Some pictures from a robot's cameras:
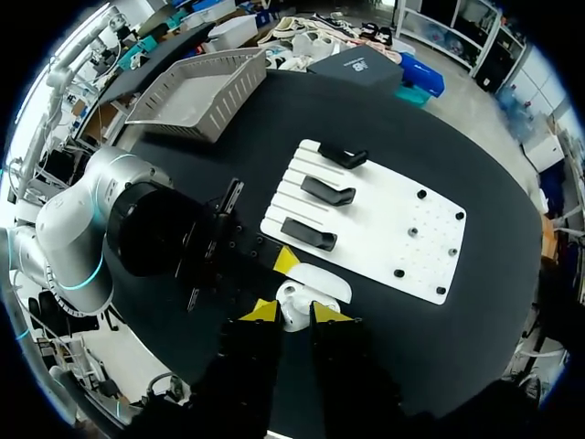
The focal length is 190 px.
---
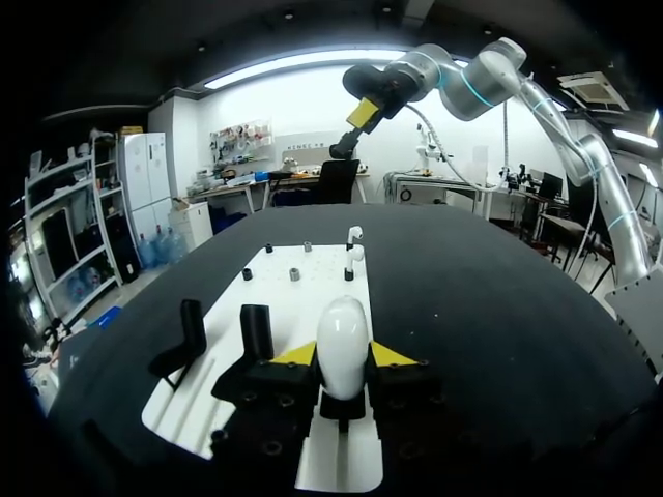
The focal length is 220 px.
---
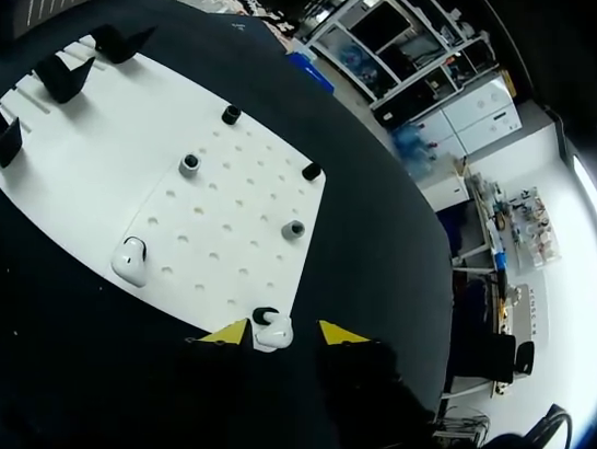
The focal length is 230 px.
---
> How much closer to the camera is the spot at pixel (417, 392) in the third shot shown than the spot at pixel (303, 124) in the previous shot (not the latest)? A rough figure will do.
240cm
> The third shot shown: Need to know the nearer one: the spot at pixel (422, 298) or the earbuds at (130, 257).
The earbuds at (130, 257)
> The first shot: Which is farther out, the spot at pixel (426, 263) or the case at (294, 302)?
The spot at pixel (426, 263)
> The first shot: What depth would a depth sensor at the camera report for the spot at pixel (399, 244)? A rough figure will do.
Roughly 24cm
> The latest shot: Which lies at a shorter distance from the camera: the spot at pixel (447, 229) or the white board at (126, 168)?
The white board at (126, 168)
